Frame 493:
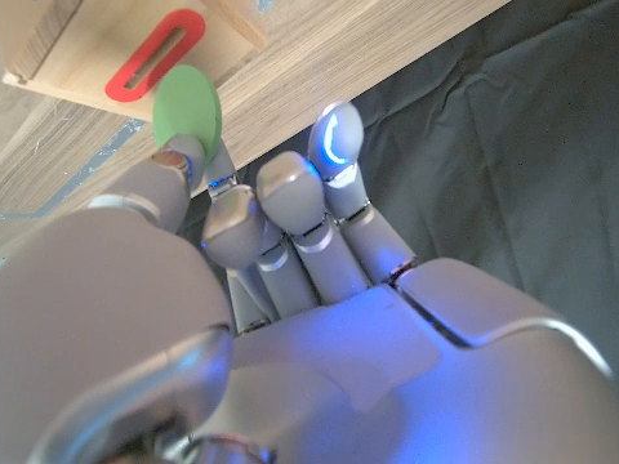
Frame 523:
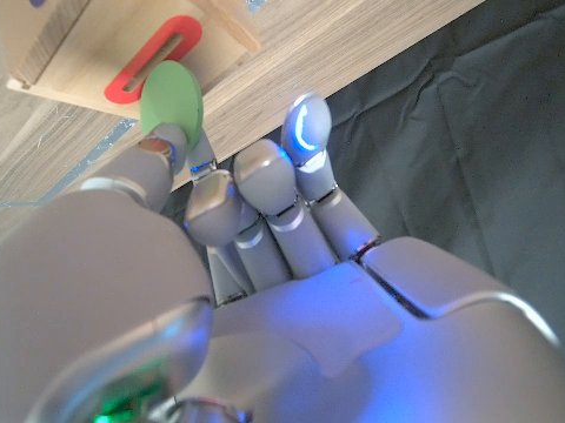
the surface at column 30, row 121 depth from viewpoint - 25.3 cm
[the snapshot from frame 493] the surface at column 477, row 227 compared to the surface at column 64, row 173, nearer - the surface at column 64, row 173
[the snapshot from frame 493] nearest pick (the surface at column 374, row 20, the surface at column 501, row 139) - the surface at column 374, row 20
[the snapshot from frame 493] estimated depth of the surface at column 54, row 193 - 38.3 cm
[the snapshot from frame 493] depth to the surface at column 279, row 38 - 29.0 cm
